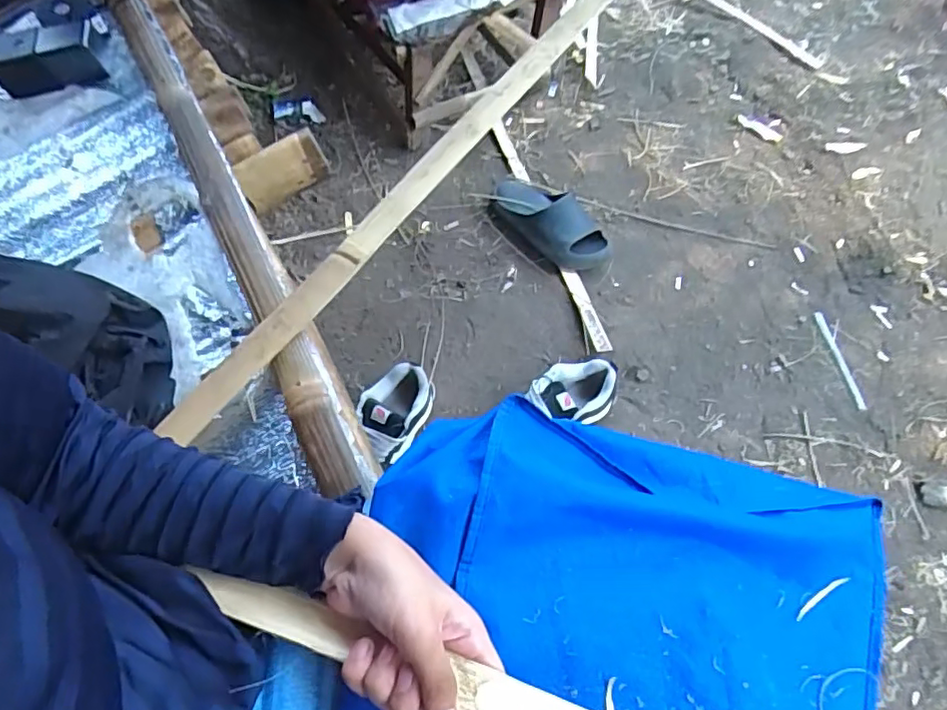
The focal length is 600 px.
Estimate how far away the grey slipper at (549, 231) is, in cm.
128.9
